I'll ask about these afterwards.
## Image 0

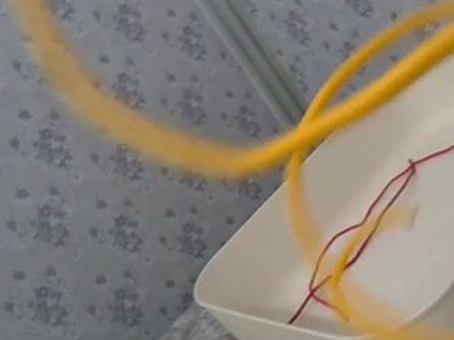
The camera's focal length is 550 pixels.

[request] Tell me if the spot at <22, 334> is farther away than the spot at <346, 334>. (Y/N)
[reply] Y
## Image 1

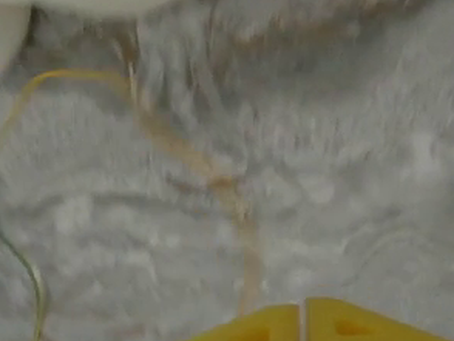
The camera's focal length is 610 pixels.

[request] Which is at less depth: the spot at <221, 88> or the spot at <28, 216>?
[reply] Of the two, the spot at <221, 88> and the spot at <28, 216>, the one nearest the camera is the spot at <221, 88>.
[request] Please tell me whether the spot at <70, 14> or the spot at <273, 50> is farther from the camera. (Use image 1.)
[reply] Of the spot at <70, 14> and the spot at <273, 50>, the one farther from the camera is the spot at <70, 14>.
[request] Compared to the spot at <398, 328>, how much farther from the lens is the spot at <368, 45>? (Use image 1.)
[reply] The front-to-back separation from the spot at <398, 328> back to the spot at <368, 45> is 160 millimetres.
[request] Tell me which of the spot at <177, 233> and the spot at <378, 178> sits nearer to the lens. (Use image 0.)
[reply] Between the spot at <378, 178> and the spot at <177, 233>, the nearer to the camera turns out to be the spot at <378, 178>.
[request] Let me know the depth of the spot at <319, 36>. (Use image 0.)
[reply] In camera coordinates, the spot at <319, 36> has a depth of 692 millimetres.
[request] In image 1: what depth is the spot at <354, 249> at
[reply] The camera sees the spot at <354, 249> at a depth of 246 millimetres.
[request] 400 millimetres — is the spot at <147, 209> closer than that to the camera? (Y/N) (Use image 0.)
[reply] N
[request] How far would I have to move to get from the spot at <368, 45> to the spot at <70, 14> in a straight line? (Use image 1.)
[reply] The spot at <70, 14> lies at a distance from the spot at <368, 45> of about 154 millimetres.
